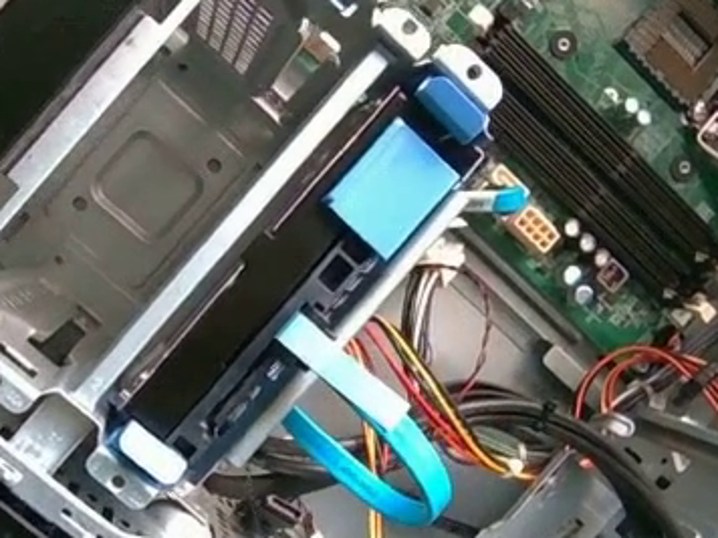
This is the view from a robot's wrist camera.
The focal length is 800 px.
the disk @ (251,311) z-depth: 19 cm
deeper of the spot at (99,248) and the spot at (267,204): The spot at (99,248)
farther target (the spot at (140,234), the spot at (49,113)): The spot at (140,234)
range to the spot at (95,315): 32 cm
the spot at (249,123) camera range: 33 cm
d(the spot at (99,248), the disk @ (251,311)): 16 cm
